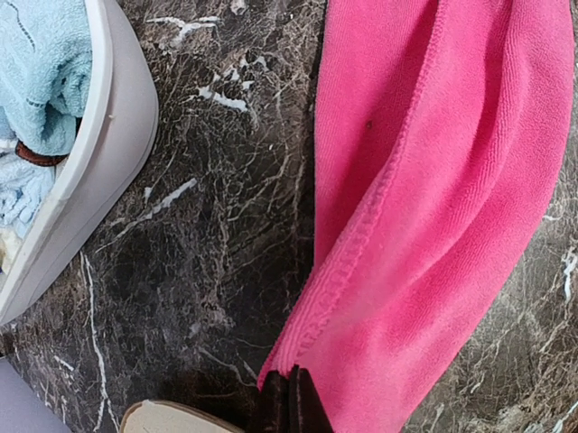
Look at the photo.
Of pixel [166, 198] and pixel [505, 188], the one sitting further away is pixel [166, 198].
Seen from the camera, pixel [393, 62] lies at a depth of 5.7 in.
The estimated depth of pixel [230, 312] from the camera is 7.4 in.
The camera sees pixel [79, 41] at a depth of 4.8 in.
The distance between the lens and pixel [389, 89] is 5.8 in.
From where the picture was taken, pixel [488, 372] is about 5.5 in away.
